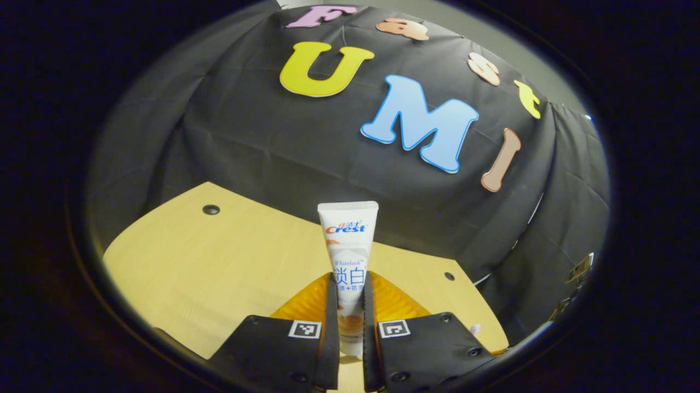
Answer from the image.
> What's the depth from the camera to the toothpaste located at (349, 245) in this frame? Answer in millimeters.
92
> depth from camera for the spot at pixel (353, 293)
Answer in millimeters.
108
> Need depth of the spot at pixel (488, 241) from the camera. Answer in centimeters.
52.2
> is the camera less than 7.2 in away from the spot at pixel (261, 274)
no
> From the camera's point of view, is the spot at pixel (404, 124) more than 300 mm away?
yes
